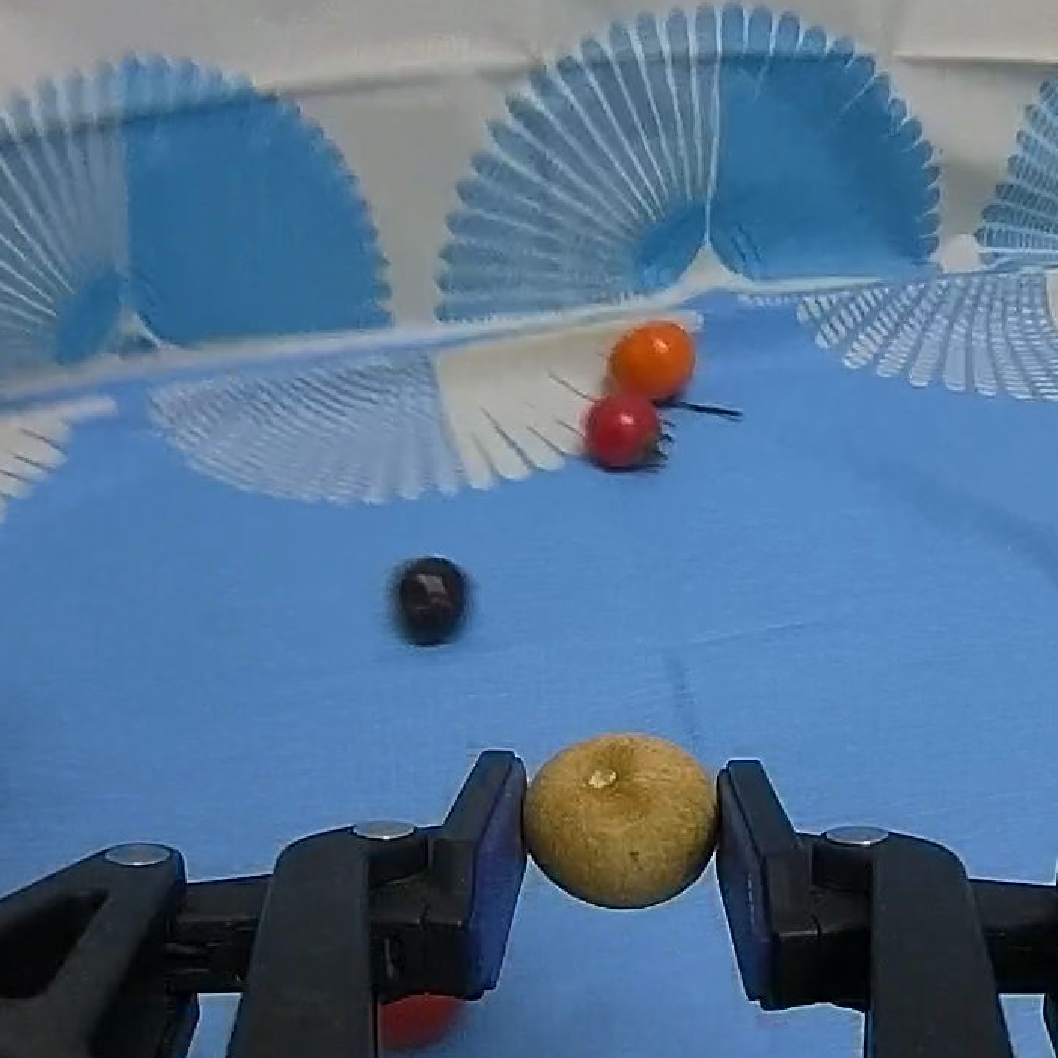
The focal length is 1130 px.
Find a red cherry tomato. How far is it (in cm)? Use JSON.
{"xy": [621, 425], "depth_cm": 44.9}
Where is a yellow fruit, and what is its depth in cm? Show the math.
Position in the image: (621, 813)
Edges: (619, 734), (619, 908)
Span in the image = 908 − 734 = 174 px
Actual span ≈ 2.1 cm
Depth = focal length × actual span / span in the image = 1130 × 2.1 / 174 = 13.6 cm
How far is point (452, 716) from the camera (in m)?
0.34
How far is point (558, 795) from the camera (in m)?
0.13
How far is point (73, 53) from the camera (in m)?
0.47
